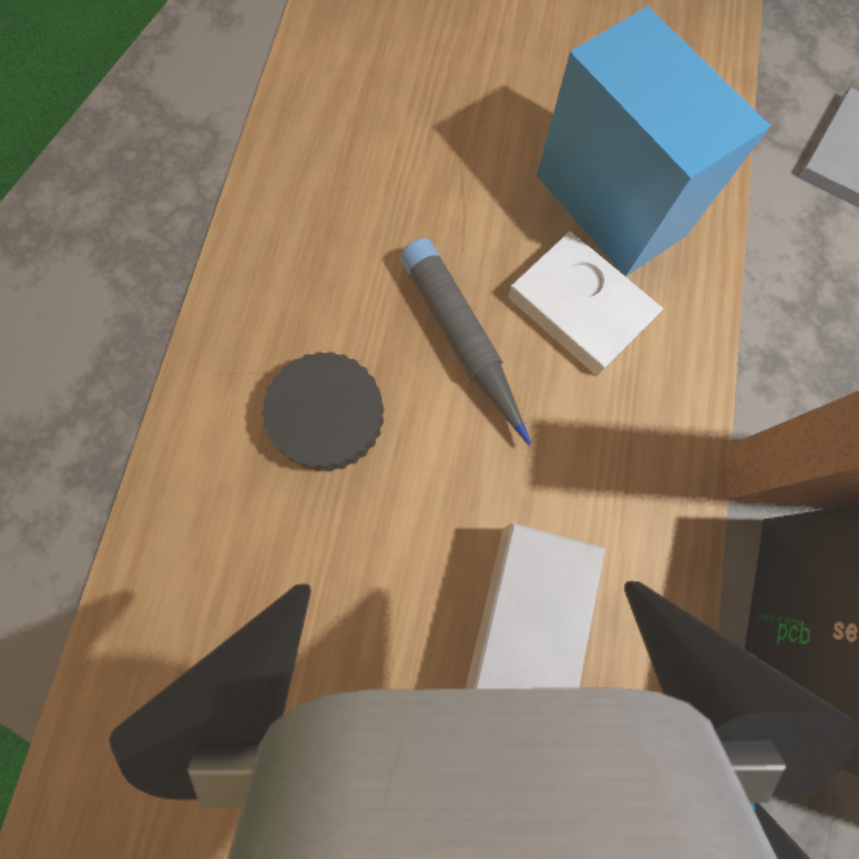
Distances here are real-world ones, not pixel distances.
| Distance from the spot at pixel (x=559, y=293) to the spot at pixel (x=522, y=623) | 15.5 cm |
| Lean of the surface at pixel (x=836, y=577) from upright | 0° |
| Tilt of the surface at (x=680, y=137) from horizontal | 0° |
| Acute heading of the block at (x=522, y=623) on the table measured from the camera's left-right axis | 75° |
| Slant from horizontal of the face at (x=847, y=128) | 0° |
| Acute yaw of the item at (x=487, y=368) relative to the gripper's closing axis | 63° |
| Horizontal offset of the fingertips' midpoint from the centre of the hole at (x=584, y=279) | 15.8 cm |
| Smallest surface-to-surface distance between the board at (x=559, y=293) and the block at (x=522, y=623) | 8.4 cm |
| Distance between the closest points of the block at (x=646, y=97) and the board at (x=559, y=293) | 0.8 cm |
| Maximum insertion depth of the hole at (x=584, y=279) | 0.3 cm |
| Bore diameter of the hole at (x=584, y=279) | 1.9 cm |
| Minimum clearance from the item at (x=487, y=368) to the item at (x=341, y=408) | 4.1 cm |
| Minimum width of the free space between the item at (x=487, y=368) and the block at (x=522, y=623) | 3.9 cm |
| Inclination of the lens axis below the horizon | 76° |
